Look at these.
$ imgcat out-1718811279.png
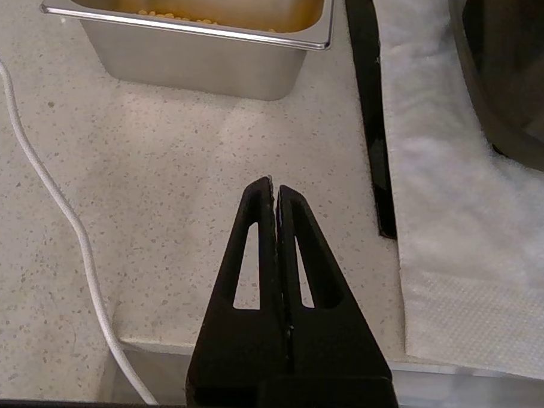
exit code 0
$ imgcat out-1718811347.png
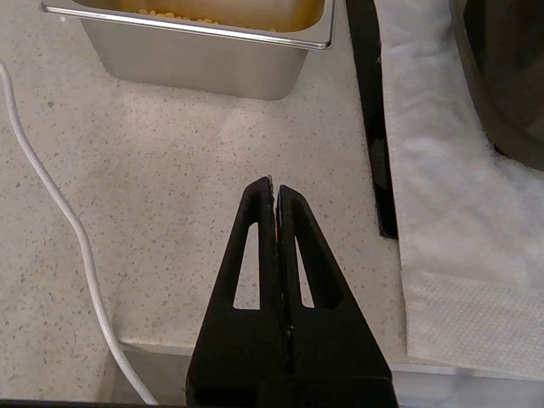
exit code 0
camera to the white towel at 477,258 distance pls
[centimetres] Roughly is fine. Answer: 34 cm
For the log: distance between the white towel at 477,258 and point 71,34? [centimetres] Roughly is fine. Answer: 47 cm
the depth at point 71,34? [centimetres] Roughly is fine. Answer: 43 cm
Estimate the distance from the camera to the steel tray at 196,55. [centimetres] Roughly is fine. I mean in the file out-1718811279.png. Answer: 35 cm
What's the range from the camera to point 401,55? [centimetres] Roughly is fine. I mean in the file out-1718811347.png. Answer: 47 cm
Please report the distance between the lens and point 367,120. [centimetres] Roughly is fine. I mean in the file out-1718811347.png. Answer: 42 cm
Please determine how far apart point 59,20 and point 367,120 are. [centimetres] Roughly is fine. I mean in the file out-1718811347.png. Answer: 37 cm
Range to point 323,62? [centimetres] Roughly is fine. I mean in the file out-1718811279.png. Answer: 47 cm
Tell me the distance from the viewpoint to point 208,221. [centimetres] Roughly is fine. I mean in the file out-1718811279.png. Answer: 33 cm
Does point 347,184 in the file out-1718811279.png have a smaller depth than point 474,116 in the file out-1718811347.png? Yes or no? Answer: Yes
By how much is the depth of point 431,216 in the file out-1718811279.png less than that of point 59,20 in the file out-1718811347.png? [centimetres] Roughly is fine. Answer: 8 cm
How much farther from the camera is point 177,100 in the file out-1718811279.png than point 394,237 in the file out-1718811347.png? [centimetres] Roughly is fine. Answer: 6 cm
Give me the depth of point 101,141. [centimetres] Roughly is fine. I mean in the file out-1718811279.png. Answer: 35 cm
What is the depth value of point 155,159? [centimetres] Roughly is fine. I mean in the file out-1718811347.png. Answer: 35 cm
